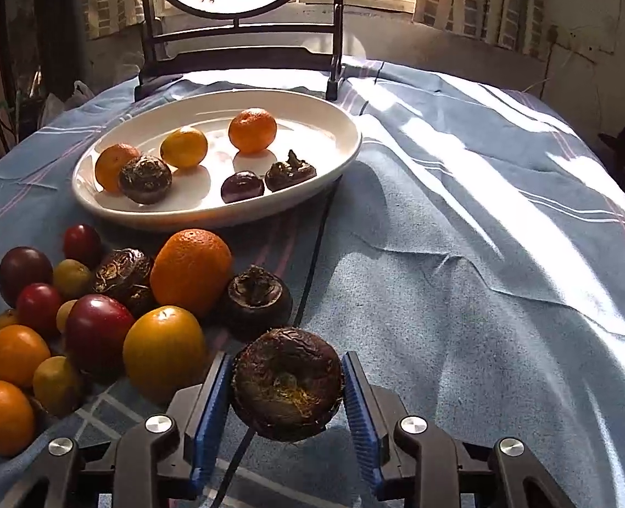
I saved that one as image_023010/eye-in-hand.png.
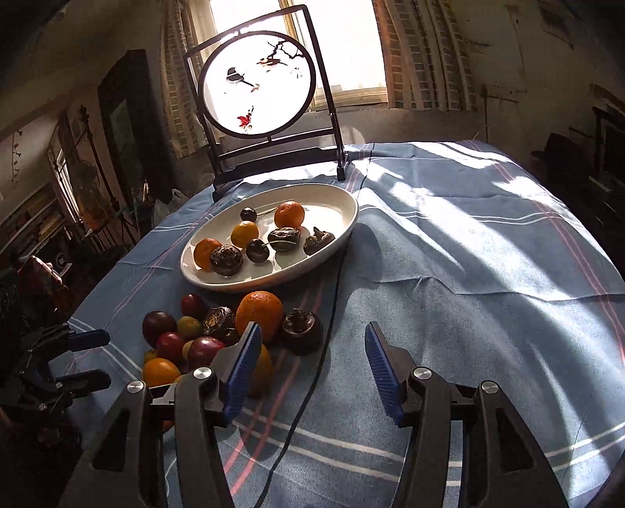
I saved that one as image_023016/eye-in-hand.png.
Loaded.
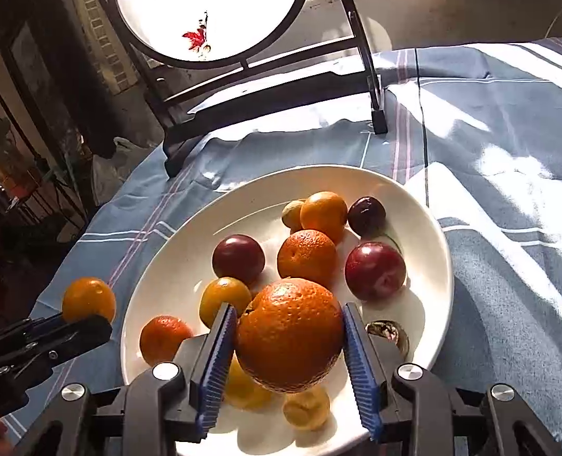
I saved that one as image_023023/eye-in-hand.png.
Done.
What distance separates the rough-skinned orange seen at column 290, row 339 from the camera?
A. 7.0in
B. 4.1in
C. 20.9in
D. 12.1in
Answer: B
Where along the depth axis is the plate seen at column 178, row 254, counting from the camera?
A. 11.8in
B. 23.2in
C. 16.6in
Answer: A
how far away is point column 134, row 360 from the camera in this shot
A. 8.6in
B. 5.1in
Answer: A
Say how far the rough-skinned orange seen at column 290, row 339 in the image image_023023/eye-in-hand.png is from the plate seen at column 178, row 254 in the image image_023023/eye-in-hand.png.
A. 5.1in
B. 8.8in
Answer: B
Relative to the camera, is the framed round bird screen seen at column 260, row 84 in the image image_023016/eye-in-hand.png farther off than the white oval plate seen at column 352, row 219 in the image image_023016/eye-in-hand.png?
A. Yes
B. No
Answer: A
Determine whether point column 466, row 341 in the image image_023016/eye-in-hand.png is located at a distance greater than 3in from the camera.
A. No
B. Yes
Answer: B
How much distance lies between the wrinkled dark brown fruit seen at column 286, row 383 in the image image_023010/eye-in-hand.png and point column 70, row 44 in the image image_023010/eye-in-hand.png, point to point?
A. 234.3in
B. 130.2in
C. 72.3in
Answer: C
